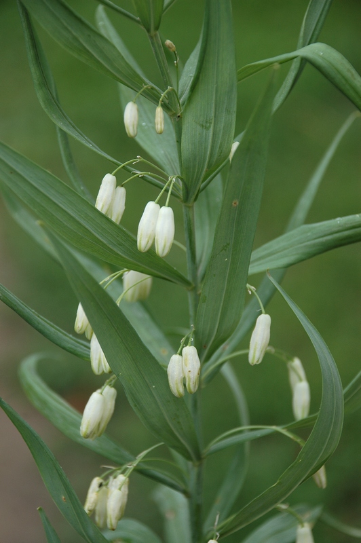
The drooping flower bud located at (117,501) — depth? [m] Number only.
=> 0.27
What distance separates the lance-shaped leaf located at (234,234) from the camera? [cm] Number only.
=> 24
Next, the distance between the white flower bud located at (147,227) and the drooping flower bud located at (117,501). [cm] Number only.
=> 9
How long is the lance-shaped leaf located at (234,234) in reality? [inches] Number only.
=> 3
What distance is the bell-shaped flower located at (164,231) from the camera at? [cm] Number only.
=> 25
